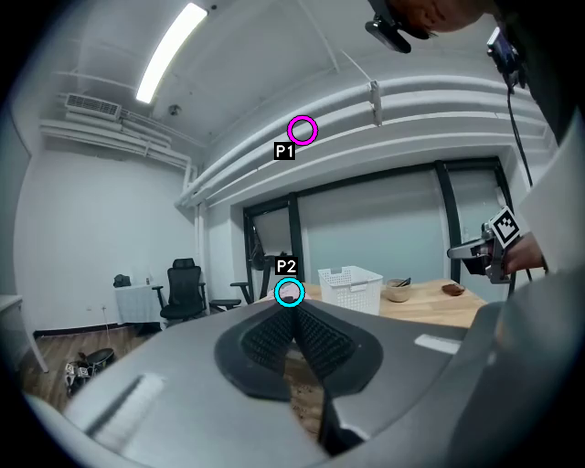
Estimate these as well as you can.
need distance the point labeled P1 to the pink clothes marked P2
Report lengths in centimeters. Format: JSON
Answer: {"result_cm": 122.2}
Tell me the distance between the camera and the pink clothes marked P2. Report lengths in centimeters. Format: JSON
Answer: {"result_cm": 77.0}
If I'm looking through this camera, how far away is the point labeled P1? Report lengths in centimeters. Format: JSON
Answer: {"result_cm": 99.3}
